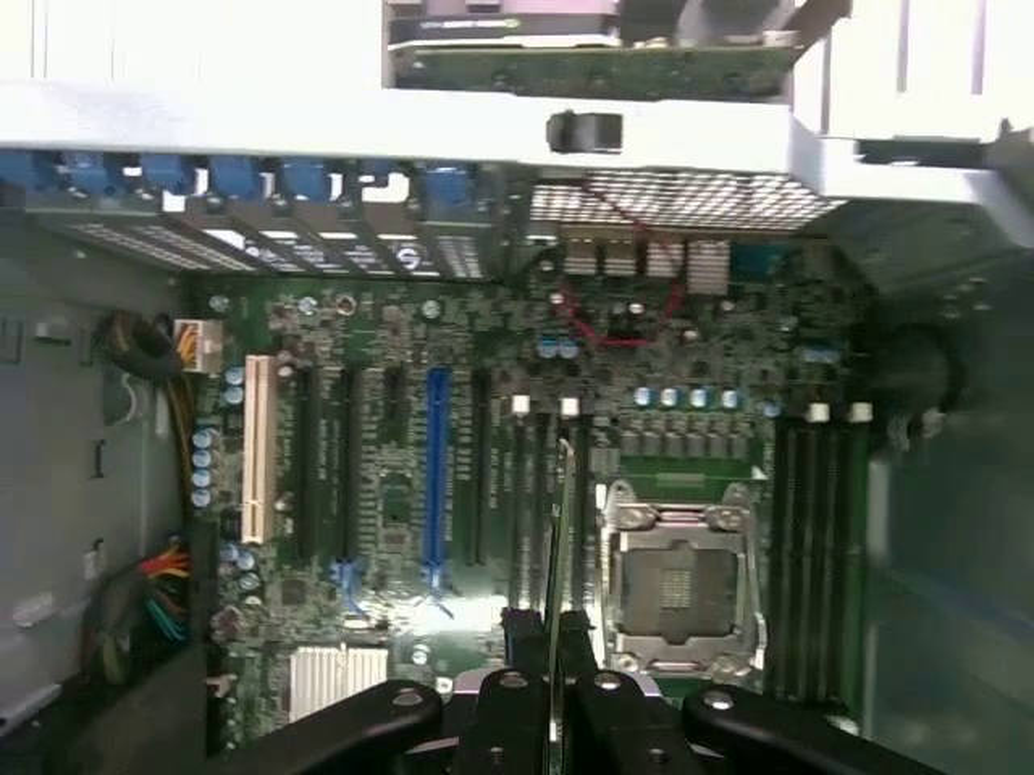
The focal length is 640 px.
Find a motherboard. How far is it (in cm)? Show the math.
Location: (407, 439)
Endpoints: (194, 507), (865, 467)
Span in the image = sqrt((865 - 194)^2 + (507 - 467)^2) = 672 px
Real span: about 32.1 cm
Depth = focal length * real span / span in the image = 640 * 32.1 / 672 = 30.6 cm
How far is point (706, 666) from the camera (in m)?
0.302
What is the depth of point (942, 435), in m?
0.258
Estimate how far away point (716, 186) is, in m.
0.213
